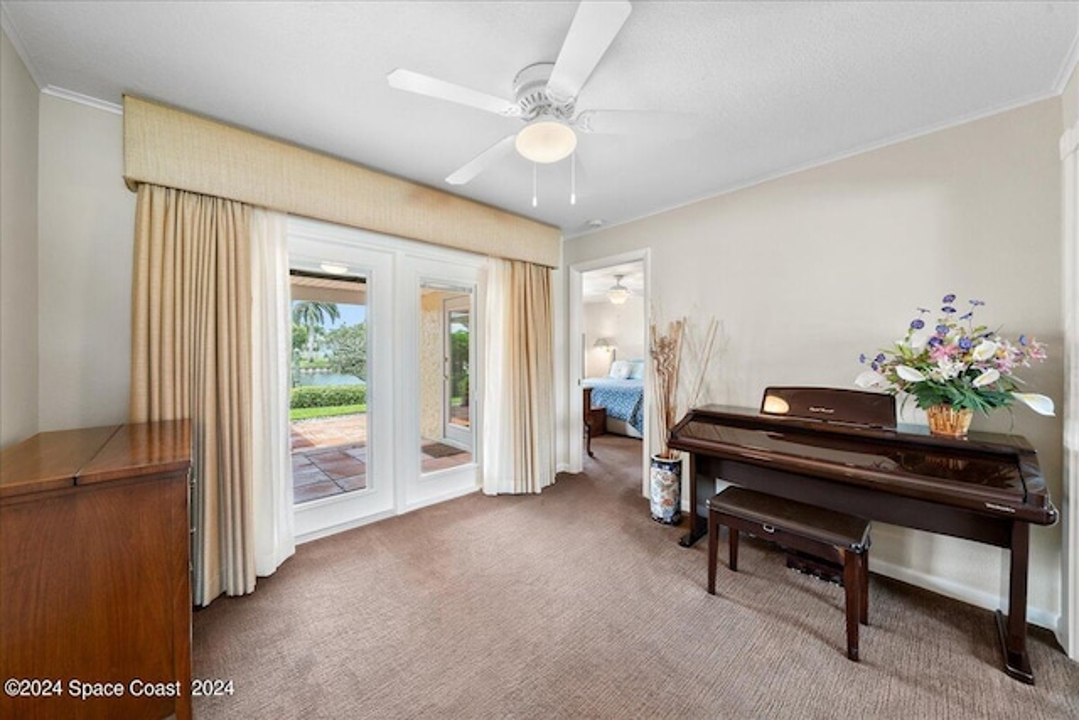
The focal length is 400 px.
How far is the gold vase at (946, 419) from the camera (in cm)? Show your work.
Endpoints: (925, 412), (972, 419)
Physical size ≈ 22.4 cm
Size in the image = √((972 - 925)² + (419 - 412)²) = 48 px
Depth = focal length · physical size / size in the image = 400 · 22.4 / 48 = 186.7 cm
